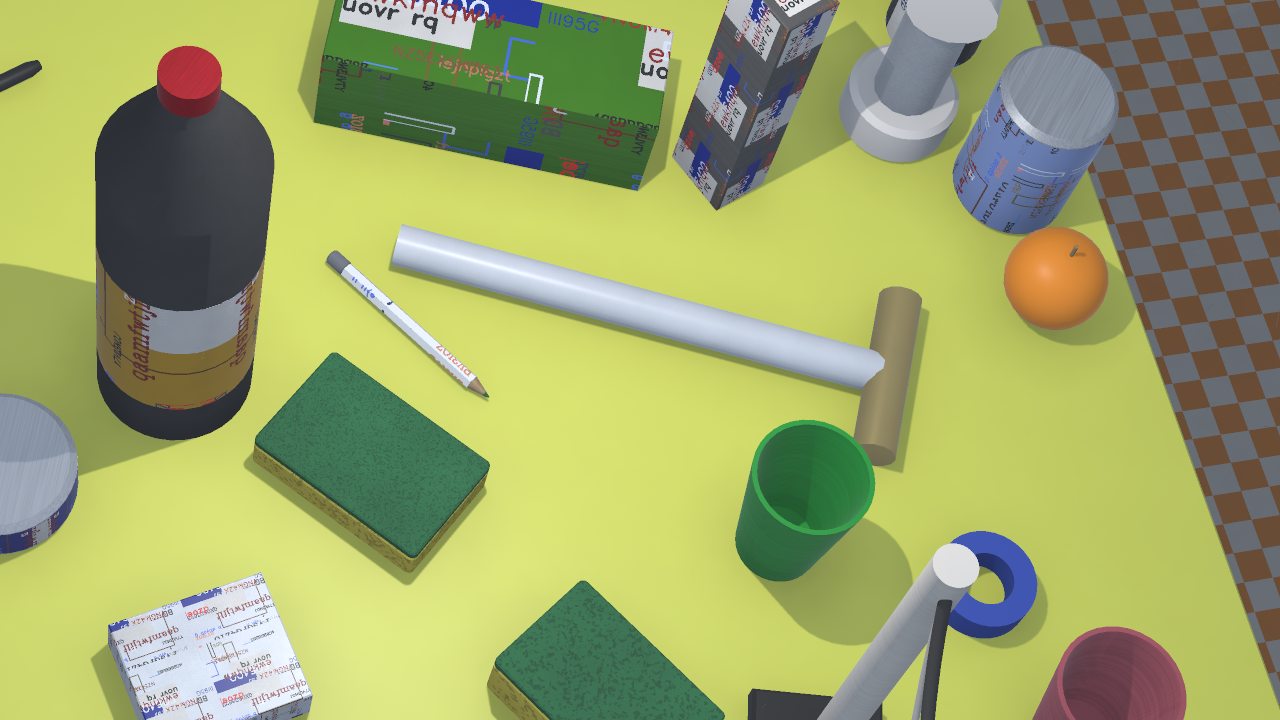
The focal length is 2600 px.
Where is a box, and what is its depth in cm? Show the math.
Position in the image: (499, 82)
Edges: (326, 41), (661, 111)
Size in pixels = sqrt((661 - 326)**2 + (111 - 41)**2) = 342 px
Real size ~ 20.2 cm
Distance from the camera = focal length * real size / size in pixels = 2600 * 20.2 / 342 = 153.6 cm
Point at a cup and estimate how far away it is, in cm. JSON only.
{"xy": [805, 494], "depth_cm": 150.1}
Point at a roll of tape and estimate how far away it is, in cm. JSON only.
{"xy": [1013, 582], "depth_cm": 150.8}
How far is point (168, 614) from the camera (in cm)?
139.5
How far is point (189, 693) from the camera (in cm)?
137.7
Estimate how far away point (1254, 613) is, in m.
2.44
